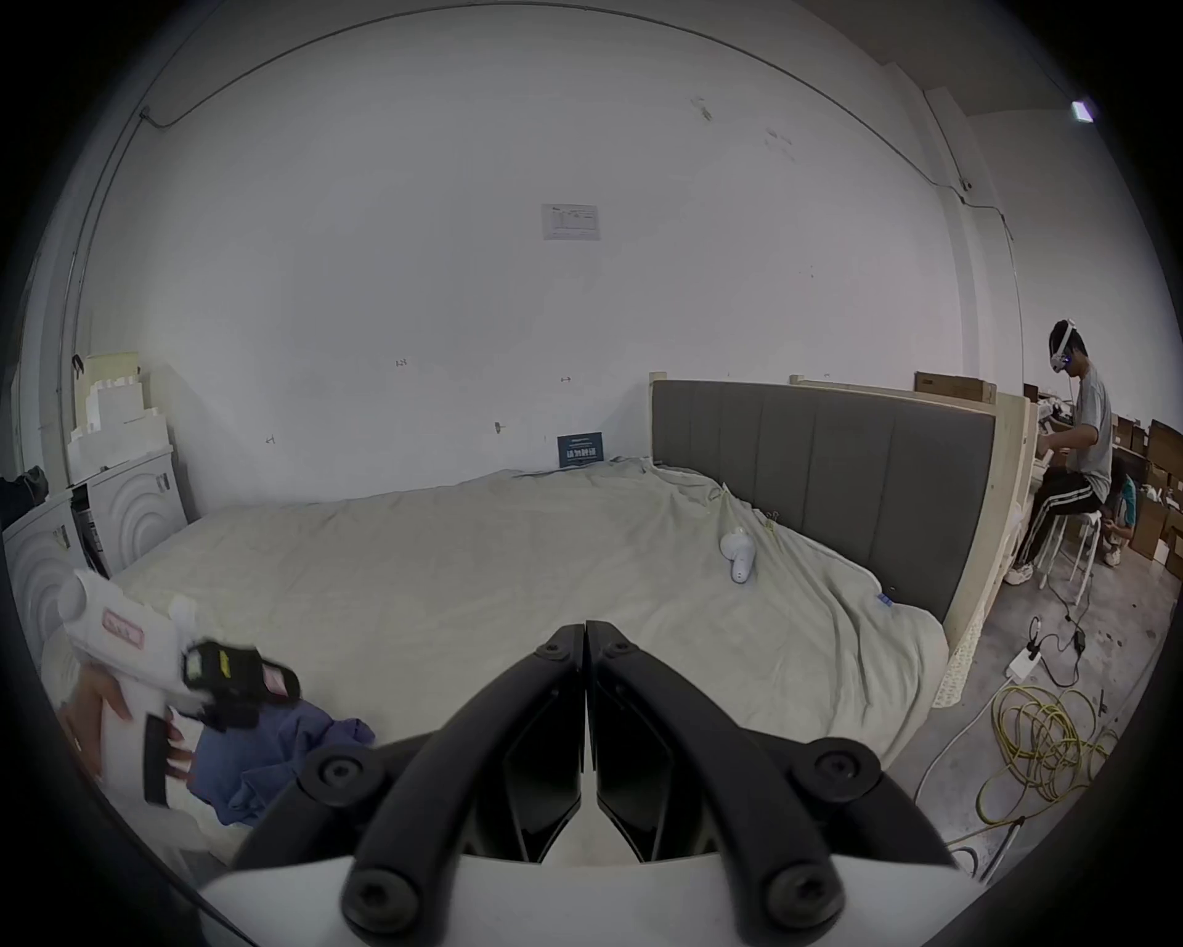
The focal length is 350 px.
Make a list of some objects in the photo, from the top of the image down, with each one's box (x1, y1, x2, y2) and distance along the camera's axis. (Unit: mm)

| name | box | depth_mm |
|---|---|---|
| dark blue box | [558, 432, 604, 468] | 1360 |
| white handheld device | [720, 528, 755, 584] | 582 |

